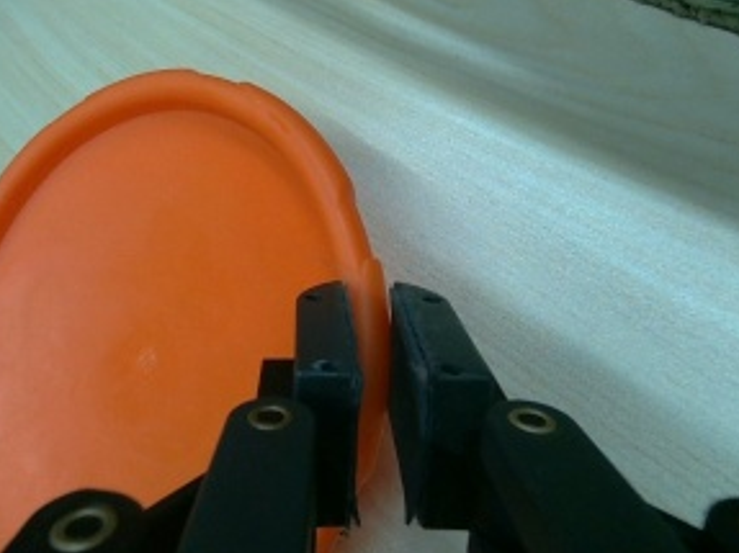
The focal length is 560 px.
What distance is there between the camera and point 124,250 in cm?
15.2

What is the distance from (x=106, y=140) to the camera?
162 mm

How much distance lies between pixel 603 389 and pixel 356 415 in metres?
0.070

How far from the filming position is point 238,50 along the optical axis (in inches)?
7.35

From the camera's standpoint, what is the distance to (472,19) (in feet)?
0.537

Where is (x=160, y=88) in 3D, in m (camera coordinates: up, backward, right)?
(0.052, -0.151, -0.058)

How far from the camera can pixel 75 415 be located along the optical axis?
13.8cm

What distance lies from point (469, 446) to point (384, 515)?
0.204 feet

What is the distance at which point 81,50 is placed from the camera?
0.694ft

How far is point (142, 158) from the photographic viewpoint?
0.514 feet

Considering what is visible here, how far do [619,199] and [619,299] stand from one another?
2.4 centimetres

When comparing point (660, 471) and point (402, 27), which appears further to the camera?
point (402, 27)

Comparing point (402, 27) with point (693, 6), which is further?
point (402, 27)

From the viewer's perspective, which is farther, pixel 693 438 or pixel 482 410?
pixel 693 438

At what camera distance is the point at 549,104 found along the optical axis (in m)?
0.148

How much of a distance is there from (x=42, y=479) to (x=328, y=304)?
0.315 feet

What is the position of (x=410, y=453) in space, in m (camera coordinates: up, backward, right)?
(-0.025, -0.079, 0.006)

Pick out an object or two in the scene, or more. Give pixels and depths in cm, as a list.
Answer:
- plate (140, 335): 13.9 cm
